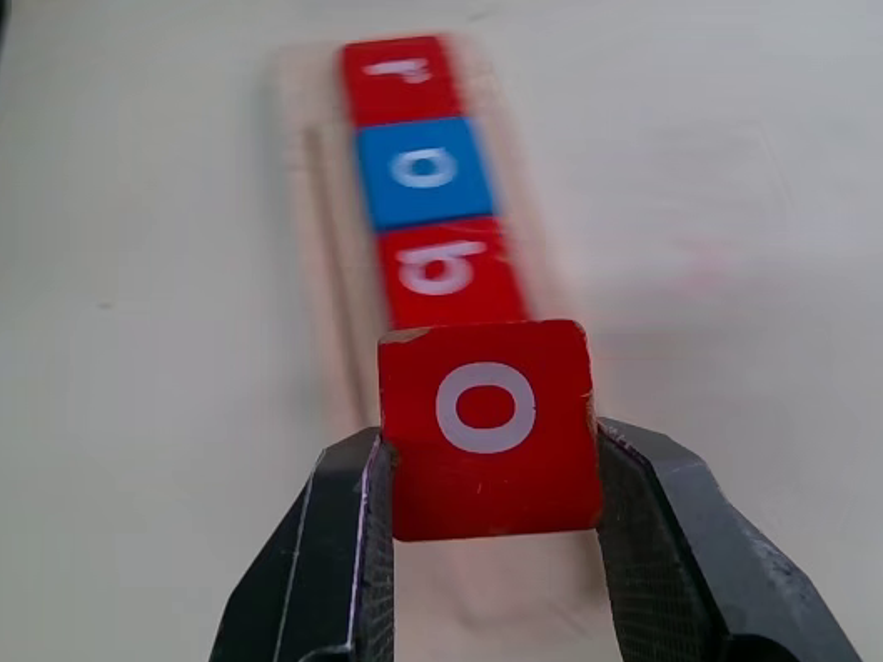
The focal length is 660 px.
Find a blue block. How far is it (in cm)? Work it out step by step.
Location: (423, 167)
Endpoints: (362, 181), (480, 162)
Size in the image = √((480 − 362)² + (181 − 162)²) = 120 px
True size ≈ 3.1 cm
Depth = focal length × true size ÷ size in the image = 660 × 3.1 ÷ 120 = 17.1 cm
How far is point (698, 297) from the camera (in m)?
0.167
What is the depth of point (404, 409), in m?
0.096
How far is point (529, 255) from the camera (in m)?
0.164
